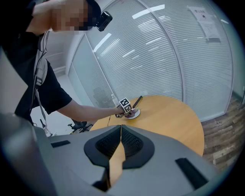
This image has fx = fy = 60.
**Question:** Checking: how far is the plate located at column 136, row 114 from my camera right now in inches? No need to be exact.
**Answer:** 21

**Question:** Could you check which is nearer to the camera, pixel column 168, row 94 or pixel column 120, row 97?
**Answer:** pixel column 168, row 94

**Question:** Nearer to camera: pixel column 90, row 97, or pixel column 163, row 86?
**Answer:** pixel column 163, row 86

**Question:** please estimate depth for pixel column 112, row 80
Report lengths in inches. No need to be exact.
**Answer:** 38

**Question:** How much distance separates the camera from pixel column 116, row 59 in inches? No need to be exact.
**Answer:** 30

**Question:** Give me the depth of pixel column 121, row 82. Report lengths in inches. No need to be exact.
**Answer:** 36

**Question:** Give the 3D distance separating the plate located at column 136, row 114 and pixel column 116, row 59. Report lengths in inches. No need to be exact.
**Answer:** 31

